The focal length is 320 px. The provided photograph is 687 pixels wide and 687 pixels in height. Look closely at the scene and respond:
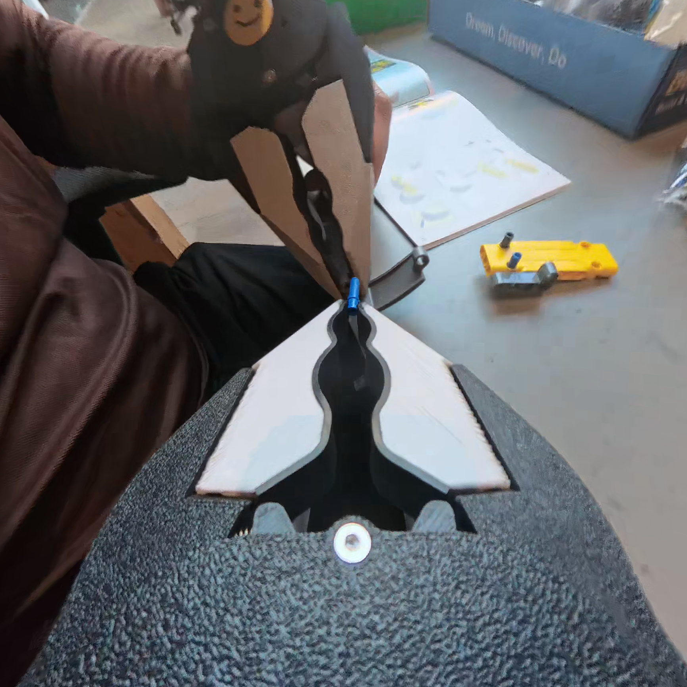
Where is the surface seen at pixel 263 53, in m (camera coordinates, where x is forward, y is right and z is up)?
(0.154, -0.039, 0.139)

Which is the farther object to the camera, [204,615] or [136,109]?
[136,109]

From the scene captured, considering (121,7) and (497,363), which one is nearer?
(497,363)

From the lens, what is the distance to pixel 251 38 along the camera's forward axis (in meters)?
0.154

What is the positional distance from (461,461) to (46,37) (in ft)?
1.421

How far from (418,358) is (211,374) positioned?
260 millimetres

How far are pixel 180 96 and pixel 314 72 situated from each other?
17.1 centimetres

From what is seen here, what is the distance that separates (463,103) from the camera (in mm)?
285

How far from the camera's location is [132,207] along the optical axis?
0.809 m

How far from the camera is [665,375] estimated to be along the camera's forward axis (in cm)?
14.8

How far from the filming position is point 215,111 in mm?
166

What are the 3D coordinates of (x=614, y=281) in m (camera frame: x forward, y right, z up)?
(0.179, 0.157, 0.035)

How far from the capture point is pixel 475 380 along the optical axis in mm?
91

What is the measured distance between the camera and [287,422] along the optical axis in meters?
0.078

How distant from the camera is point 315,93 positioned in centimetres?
15.3

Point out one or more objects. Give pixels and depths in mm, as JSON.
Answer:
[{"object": "panel", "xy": [399, 279], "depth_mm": 170}, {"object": "open booklet", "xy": [461, 163], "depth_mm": 254}, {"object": "small blue pin", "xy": [353, 292], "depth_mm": 148}, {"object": "blue box", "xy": [552, 60], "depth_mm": 268}]

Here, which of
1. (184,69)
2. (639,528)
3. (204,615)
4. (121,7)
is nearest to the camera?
(204,615)

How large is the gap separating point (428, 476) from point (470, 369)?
0.373 feet
